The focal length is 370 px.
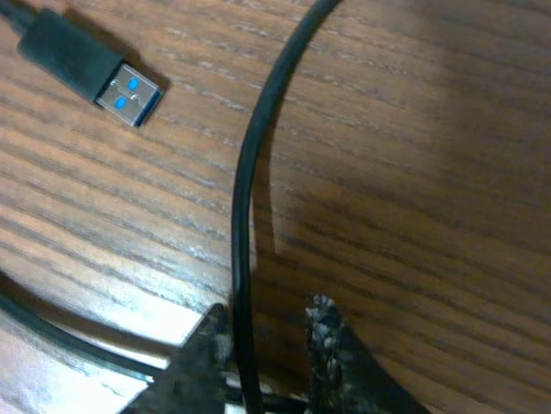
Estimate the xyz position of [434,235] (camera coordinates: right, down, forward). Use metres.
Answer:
(0.041, 0.007, 0.098)

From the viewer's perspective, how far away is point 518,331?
0.317 ft

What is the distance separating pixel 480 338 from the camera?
97mm

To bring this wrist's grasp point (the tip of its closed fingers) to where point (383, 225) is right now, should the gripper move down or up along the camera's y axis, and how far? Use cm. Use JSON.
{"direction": "up", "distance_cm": 2.9}

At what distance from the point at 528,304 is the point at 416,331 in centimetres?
2.9

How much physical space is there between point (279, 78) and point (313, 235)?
0.140 ft

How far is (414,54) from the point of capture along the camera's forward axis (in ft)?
0.322

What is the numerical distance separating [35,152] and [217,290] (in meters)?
0.066

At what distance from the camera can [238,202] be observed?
9.9cm

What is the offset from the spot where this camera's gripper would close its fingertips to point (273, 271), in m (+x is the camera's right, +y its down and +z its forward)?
(0.003, -0.017, 0.006)

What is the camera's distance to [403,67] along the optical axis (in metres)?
0.098

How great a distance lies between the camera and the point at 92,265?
0.340ft

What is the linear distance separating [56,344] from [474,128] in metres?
0.128

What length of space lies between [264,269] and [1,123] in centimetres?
8.8

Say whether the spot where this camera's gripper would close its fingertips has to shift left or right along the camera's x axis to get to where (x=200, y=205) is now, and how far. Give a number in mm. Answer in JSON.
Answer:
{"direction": "left", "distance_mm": 17}

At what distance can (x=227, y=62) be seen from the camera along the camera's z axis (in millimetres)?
101

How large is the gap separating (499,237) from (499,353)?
3.0 centimetres

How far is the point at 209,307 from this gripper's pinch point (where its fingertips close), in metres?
0.018

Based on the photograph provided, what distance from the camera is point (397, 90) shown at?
9.9cm

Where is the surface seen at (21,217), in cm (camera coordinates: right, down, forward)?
(-7.4, 0.3, 10.5)

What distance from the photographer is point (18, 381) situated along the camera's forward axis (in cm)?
10.5

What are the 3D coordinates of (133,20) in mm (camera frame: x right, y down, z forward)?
(-40, -53, 103)
